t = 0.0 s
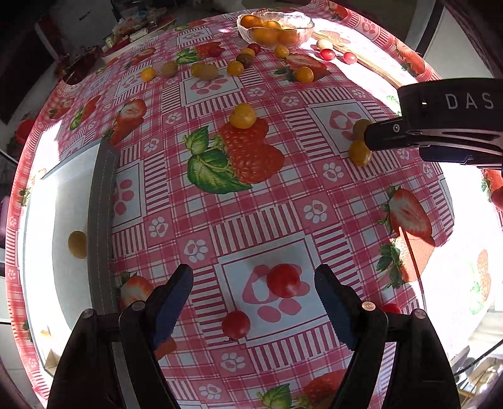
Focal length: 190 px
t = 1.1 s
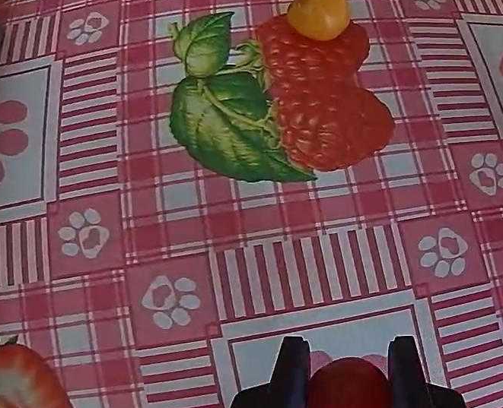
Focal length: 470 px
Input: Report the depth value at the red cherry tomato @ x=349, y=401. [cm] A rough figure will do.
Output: Approx. 10 centimeters
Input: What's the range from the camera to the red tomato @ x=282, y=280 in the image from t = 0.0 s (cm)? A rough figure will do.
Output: Approx. 12 centimeters
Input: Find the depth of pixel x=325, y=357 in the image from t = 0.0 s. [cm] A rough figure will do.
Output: Approx. 11 centimeters
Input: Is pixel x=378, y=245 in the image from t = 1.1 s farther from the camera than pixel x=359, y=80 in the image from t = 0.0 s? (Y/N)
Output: N
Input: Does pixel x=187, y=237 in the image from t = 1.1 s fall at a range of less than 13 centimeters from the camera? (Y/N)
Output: N
